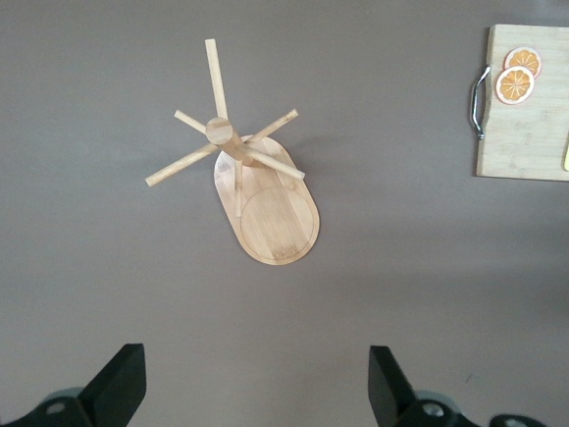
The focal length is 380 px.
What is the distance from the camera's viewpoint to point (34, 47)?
0.605m

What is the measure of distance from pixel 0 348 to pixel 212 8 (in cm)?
67.1

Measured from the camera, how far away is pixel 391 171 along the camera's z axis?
0.630m

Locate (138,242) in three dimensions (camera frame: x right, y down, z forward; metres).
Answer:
(-0.243, 0.049, 0.628)

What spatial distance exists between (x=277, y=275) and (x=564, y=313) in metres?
0.501

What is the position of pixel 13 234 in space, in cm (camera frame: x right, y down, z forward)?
(-45.2, 3.4, 62.2)

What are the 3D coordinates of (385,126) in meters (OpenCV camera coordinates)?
(0.164, -0.142, 0.626)

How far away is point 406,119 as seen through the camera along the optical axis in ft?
2.054

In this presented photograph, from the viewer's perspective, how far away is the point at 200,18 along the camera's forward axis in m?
0.609

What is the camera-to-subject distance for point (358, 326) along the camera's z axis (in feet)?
2.115

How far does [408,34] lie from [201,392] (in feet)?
2.263

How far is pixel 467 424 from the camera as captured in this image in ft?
0.345

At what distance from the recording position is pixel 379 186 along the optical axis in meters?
0.631

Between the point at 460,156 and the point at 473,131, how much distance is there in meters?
0.046

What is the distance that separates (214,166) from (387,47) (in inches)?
13.31

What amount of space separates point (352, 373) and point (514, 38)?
0.605 metres

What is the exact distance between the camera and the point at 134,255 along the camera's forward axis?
2.065 feet

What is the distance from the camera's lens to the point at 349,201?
632mm
